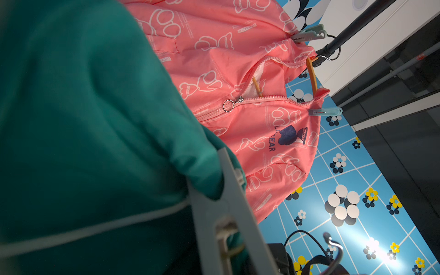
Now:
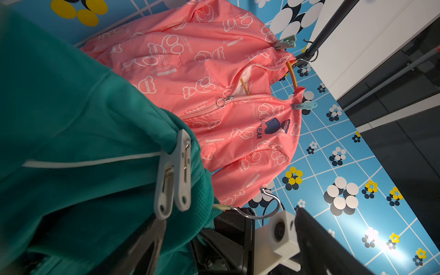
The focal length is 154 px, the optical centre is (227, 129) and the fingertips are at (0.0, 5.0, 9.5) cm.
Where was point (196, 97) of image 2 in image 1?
[197, 97]
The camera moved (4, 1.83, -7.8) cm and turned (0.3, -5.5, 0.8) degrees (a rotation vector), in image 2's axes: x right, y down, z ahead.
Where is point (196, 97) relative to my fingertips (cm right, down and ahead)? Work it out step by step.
Same point in image 1: (197, 97)
Lens distortion: small
Corrected for the turn = (197, 97) rotated by (-0.3, 5.5, -0.8) degrees = (212, 99)
Parallax in x = 212 − 196 = 16 px
Pixels from centre = 212 − 227 = -15 px
Depth = (focal length × move right − pixels from centre × move ahead) / parallax = (154 × 4 − (-15) × (-7.8)) / 16 = (616 − 117) / 16 = 499 / 16 = 31.2 cm
Right of the camera ≈ -6.1 cm
Down from the camera ≈ -6.2 cm
From the fingertips = (right, down, depth) − fingertips = (-6.1, -6.2, 31.2) − (0.0, 5.0, 9.5) = (-6.1, -11.2, 21.7) cm
Between the fingers? no
